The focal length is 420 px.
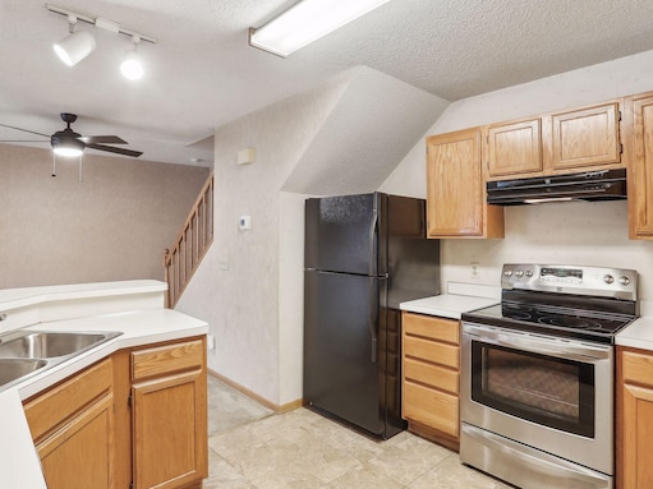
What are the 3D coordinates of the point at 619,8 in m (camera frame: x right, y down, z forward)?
(1.38, -1.12, 2.02)

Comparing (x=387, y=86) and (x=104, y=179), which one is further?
(x=104, y=179)

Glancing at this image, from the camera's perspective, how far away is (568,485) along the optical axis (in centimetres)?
211

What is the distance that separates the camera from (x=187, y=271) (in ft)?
17.2

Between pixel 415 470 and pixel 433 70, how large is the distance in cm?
249

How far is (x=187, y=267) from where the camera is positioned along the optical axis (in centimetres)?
522

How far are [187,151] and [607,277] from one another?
15.4 feet

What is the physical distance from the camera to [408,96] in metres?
3.05

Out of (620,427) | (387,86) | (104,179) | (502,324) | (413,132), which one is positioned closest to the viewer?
(620,427)

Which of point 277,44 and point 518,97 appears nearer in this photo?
point 277,44

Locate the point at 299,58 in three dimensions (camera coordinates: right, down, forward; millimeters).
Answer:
(-163, -1117, 2505)

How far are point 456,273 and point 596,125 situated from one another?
139 centimetres

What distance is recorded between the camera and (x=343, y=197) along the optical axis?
118 inches

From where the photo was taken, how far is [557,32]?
2.25 metres

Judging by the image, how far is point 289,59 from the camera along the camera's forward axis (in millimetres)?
2521

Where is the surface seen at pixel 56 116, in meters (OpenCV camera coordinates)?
(-2.47, -1.17, 3.76)

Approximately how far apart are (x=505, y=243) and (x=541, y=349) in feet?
3.38

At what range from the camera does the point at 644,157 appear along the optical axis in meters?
2.22

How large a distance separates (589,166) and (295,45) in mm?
1787

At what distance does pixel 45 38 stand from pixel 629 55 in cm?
335

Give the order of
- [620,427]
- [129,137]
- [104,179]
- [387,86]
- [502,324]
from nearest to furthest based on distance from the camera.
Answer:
[620,427] → [502,324] → [387,86] → [129,137] → [104,179]

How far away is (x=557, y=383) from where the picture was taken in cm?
219
